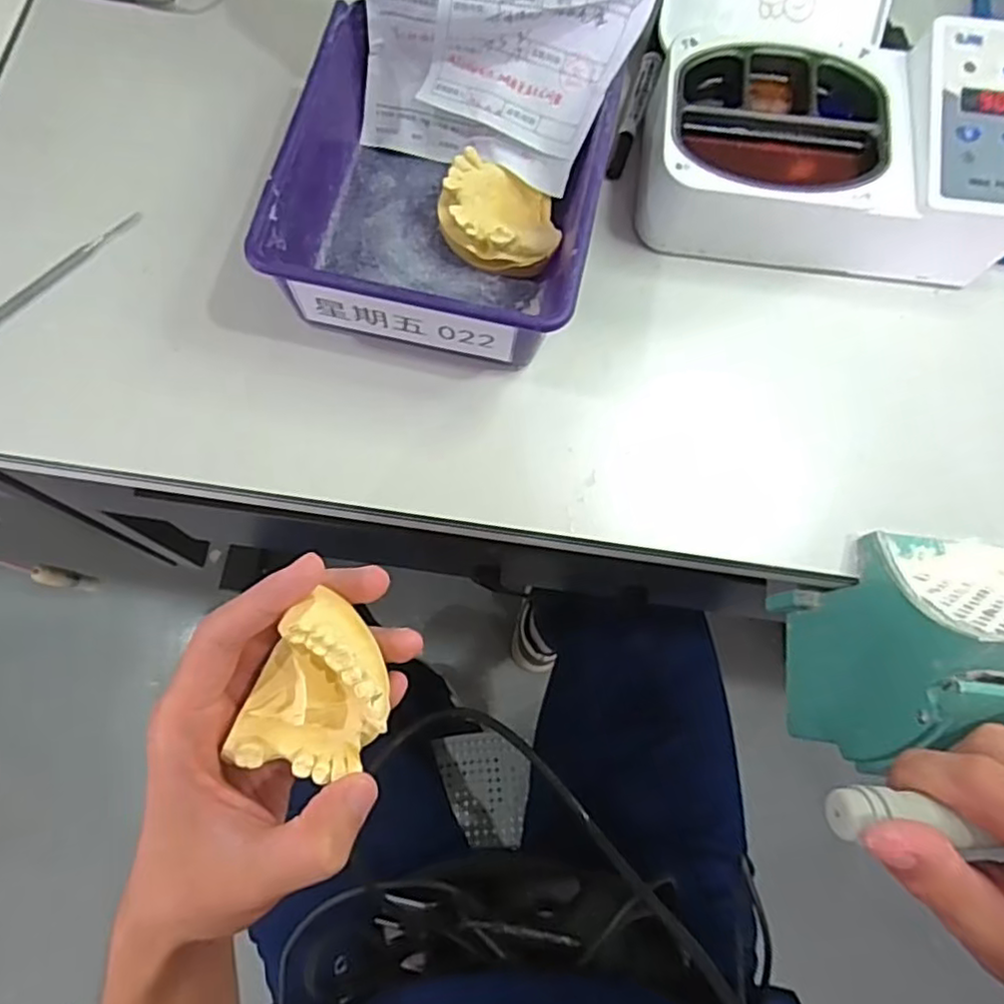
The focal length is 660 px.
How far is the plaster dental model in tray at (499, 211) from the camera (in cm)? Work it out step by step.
Opposite edges: (442, 180), (555, 252)
True span across the line of sight ≈ 7.4 cm
Span in the image = √((555 - 442)² + (252 - 180)²) = 134 px
Distance from the camera = focal length · true span / span in the image = 660 · 7.4 / 134 = 36.4 cm
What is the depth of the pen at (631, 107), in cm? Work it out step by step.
Opposite edges: (655, 51), (609, 180)
True span across the line of sight ≈ 8.3 cm
Span in the image = √((655 - 609)² + (180 - 51)²) = 137 px
Distance from the camera = focal length · true span / span in the image = 660 · 8.3 / 137 = 40.0 cm
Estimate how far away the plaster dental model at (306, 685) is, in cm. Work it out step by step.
Opposite edges: (326, 586), (241, 768)
True span across the line of sight ≈ 7.6 cm
Span in the image = √((326 - 241)² + (768 - 586)²) = 201 px
Distance from the camera = focal length · true span / span in the image = 660 · 7.6 / 201 = 25.0 cm
